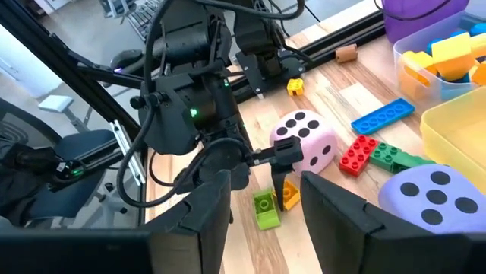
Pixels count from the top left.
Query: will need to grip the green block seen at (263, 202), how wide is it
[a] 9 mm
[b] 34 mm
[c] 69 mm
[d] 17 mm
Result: [b] 34 mm
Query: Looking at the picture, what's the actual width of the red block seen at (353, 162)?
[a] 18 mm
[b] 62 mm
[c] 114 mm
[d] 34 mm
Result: [d] 34 mm
